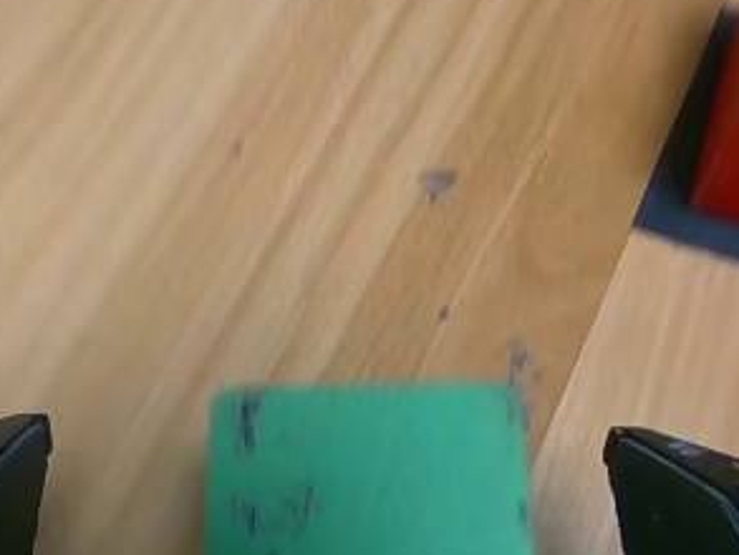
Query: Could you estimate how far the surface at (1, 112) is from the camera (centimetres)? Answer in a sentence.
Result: The surface at (1, 112) sits about 19.7 cm away.
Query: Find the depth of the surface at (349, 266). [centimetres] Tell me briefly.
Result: 18.0 cm from the camera.
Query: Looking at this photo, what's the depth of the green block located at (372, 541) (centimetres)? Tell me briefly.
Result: Looks like 11.5 cm.
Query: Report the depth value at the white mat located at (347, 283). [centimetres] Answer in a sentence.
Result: I can't tell, because I don't see any white mat.
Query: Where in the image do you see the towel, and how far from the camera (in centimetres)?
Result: I can't find the towel in this picture.
